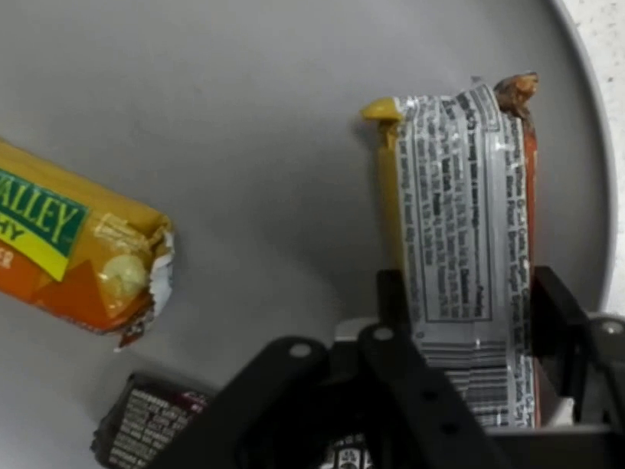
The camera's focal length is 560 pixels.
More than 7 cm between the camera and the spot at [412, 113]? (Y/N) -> Y
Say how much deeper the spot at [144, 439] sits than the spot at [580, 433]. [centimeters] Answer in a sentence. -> I'd say 10.4 cm.
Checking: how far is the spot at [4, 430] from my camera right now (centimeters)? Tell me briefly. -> Roughly 21.9 cm.
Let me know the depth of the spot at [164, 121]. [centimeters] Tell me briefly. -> Roughly 19.1 cm.
